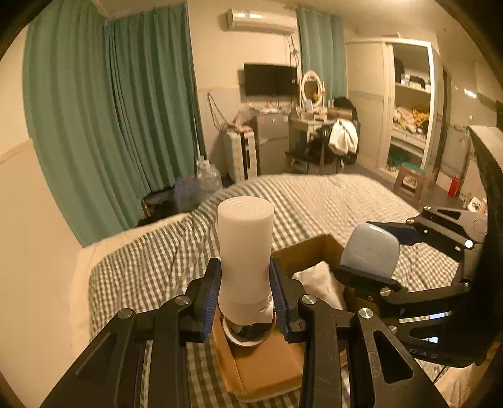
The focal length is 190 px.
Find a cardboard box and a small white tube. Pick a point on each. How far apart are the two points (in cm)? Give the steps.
Cardboard box: at (268, 370), depth ≈ 21.8 cm
Small white tube: at (245, 218), depth ≈ 9.7 cm
Difference in the image plane ≈ 23.4 cm
Depth difference = 21.8 − 9.7 = 12.1 cm
Total distance = √(difference in the image plane² + depth difference²) = √(23.4² + 12.1²) = 26.3 cm
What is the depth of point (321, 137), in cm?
143.7
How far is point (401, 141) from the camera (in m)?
1.81
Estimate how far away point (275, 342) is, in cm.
25.7
